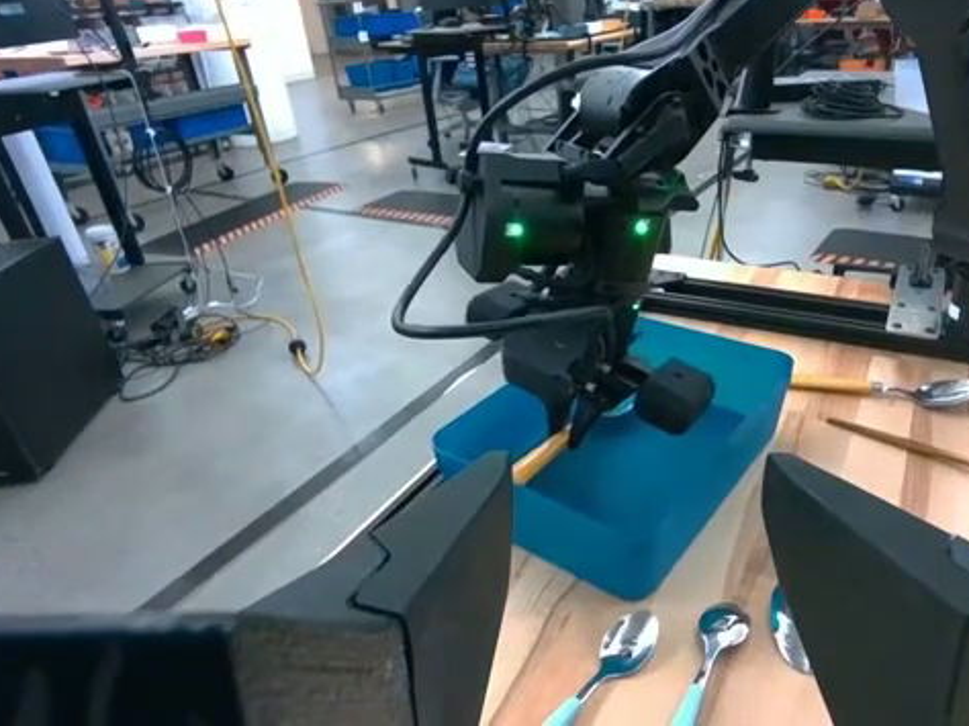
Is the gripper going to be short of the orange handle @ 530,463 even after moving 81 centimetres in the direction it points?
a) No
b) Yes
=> a
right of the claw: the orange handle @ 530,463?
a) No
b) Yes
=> a
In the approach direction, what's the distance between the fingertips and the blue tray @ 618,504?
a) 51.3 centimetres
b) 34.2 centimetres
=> b
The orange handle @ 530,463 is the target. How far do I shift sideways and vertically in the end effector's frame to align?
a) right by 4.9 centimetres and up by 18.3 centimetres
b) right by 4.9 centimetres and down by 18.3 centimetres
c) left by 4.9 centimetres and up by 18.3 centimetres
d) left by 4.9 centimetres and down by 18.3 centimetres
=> d
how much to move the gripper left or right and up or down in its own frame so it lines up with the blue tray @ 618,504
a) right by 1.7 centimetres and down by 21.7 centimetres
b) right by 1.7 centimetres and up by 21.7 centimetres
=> a
